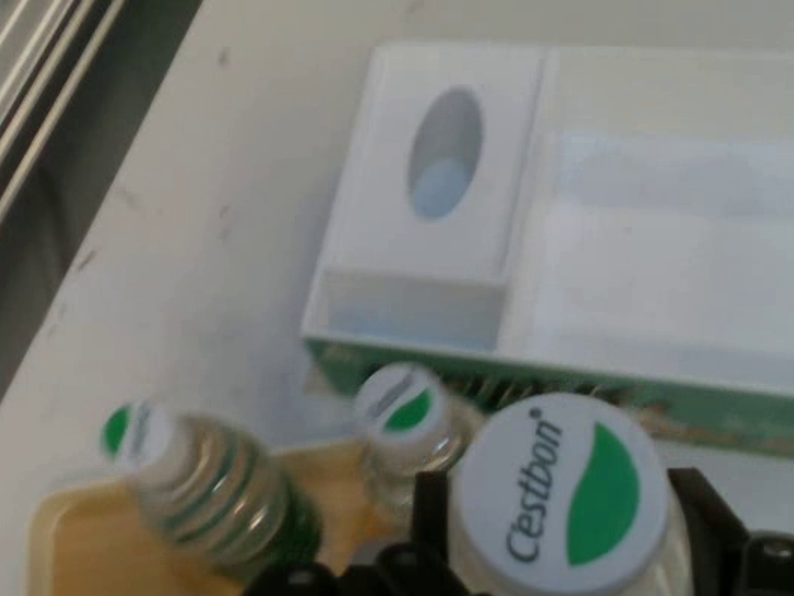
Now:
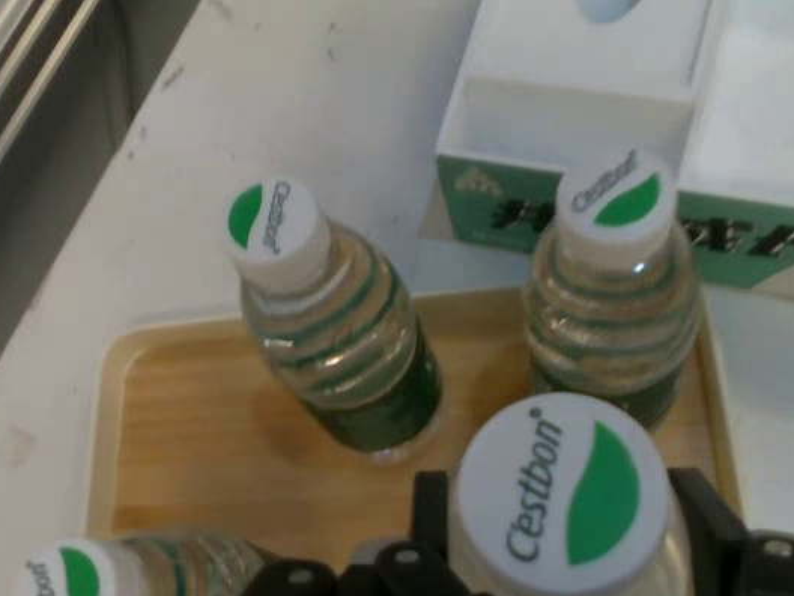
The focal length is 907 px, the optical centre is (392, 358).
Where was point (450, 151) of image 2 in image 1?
[313, 331]
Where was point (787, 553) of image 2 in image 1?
on the gripper
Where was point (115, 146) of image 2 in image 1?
[49, 297]
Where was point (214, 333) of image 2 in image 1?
[130, 489]
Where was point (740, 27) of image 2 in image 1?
[559, 201]
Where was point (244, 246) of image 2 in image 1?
[115, 459]
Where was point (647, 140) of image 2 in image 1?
[475, 311]
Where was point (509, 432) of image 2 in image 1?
moved
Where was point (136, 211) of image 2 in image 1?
[59, 381]
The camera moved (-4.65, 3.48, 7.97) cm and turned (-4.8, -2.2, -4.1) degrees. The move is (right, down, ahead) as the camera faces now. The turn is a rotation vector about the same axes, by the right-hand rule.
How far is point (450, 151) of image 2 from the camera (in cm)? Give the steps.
Match in image 1: (313, 331)
Lens distortion: small
Without the rotation = (313, 331) rotated by (4.8, 2.2, 4.1) degrees = (352, 250)
Parallax in y = 250 - 151 = 99 px
Pixels from centre = 250 - 358 = -108 px
Depth = (focal length * move down - pixels from centre * move ahead) / parallax = (907 * 3.48 - (-108) * 7.97) / 99 = (3156.36 - (-860.76)) / 99 = 4017.12 / 99 = 40.6 cm
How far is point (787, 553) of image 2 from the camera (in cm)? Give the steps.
Match in image 1: it moves with the camera, so can't triangulate
Depth by eye: about 13.7 cm
